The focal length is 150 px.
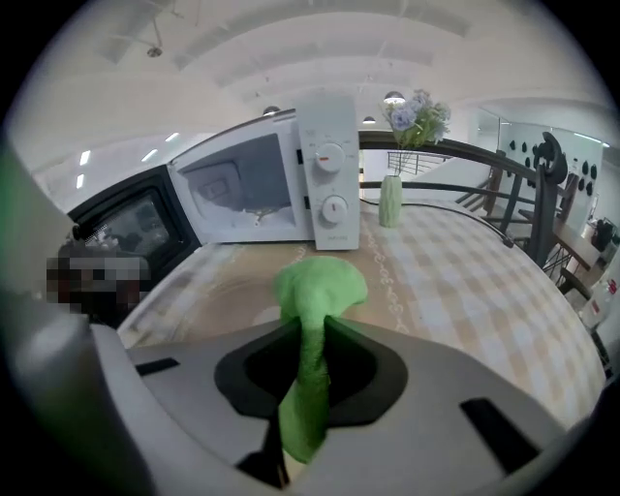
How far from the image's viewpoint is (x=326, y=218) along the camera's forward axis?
0.734 ft

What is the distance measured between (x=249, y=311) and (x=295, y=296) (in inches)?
5.58

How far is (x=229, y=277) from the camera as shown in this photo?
26.9 cm

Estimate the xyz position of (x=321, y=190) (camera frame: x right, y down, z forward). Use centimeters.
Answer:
(1.2, -8.6, 21.6)

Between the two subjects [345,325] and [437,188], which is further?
[437,188]

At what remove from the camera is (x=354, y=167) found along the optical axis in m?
0.19

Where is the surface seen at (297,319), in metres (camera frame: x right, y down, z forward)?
(-0.011, 0.052, 0.098)

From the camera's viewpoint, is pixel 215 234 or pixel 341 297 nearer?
pixel 341 297

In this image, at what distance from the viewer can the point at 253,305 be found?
210 mm

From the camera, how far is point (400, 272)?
22.8 centimetres

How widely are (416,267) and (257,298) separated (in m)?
0.28

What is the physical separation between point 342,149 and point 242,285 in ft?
0.89

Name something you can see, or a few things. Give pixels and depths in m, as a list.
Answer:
- cloth (319, 286): 0.106 m

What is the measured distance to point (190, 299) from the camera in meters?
0.23

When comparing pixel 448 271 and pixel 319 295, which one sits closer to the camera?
pixel 319 295

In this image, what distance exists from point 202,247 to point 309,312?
45.1 cm

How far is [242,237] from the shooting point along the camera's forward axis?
34.8 cm

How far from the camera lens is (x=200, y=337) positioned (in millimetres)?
164
